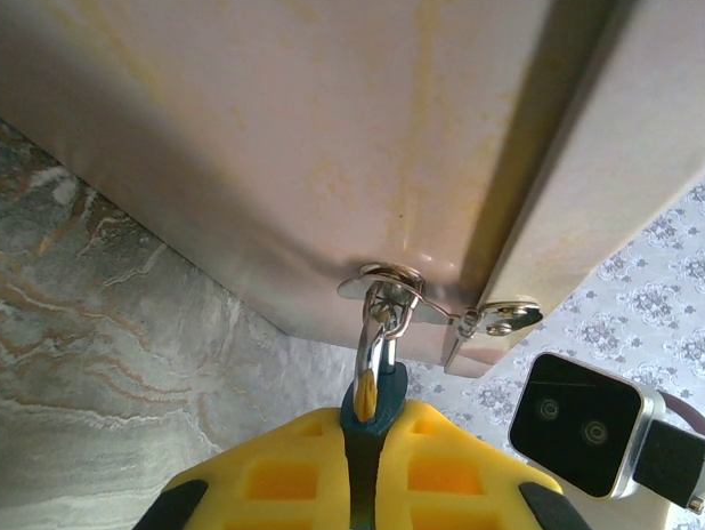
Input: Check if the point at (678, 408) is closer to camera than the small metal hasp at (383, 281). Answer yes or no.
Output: no
